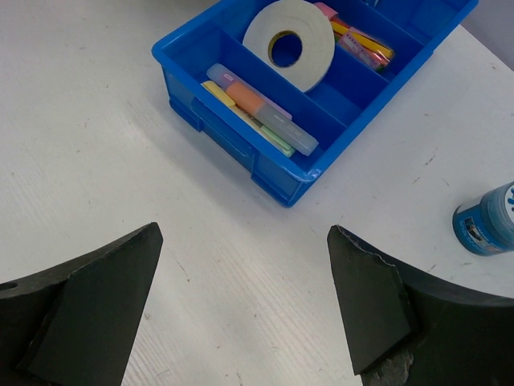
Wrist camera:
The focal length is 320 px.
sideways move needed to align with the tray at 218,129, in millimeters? 32 millimeters left or so.
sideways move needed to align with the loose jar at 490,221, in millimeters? 238 millimeters right or so.
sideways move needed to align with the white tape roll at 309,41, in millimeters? 63 millimeters right or so.
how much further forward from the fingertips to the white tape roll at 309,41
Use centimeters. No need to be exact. The white tape roll at 309,41 is 27 centimeters ahead.
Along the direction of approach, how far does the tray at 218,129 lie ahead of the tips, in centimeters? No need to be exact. 16 centimeters forward.
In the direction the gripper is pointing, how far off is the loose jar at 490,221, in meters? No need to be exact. That'd be 0.10 meters.
